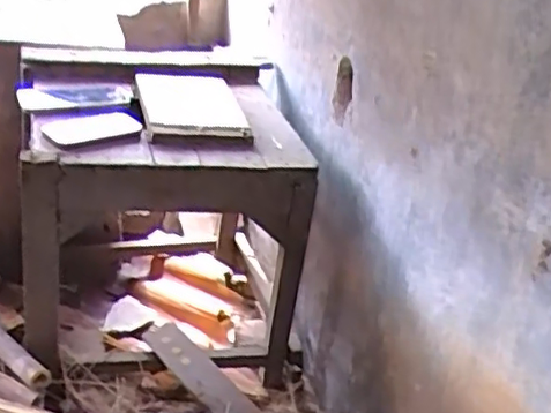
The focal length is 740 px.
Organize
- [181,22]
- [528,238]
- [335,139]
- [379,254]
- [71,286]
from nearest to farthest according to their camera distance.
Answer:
1. [528,238]
2. [379,254]
3. [335,139]
4. [71,286]
5. [181,22]

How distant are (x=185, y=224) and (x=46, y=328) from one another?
55.8cm

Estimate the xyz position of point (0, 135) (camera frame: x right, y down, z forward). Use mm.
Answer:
(-521, -135, 1415)

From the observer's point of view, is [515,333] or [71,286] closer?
[515,333]

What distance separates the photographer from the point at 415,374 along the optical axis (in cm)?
98.9

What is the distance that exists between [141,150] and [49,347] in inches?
14.16

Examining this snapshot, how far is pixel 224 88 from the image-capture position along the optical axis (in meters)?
1.401

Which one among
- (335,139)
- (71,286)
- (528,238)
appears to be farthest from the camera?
(71,286)

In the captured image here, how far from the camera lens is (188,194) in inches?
43.71

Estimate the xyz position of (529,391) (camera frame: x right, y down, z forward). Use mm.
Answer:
(264, 192, 754)

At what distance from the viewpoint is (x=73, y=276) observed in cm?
158.5

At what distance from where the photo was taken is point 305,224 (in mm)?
1220

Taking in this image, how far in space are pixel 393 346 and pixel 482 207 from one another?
12.18 inches

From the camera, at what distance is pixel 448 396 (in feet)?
2.987

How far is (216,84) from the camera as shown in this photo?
1418 mm

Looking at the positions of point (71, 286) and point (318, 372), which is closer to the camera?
point (318, 372)

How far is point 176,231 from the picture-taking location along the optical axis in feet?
5.652

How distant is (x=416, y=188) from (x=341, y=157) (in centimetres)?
25.6

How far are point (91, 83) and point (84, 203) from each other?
33.9 centimetres

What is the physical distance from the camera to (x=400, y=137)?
1.031 m

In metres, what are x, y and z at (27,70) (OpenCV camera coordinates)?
(-0.451, -0.247, 1.354)

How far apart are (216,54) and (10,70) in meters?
0.682

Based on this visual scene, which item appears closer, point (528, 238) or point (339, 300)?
point (528, 238)
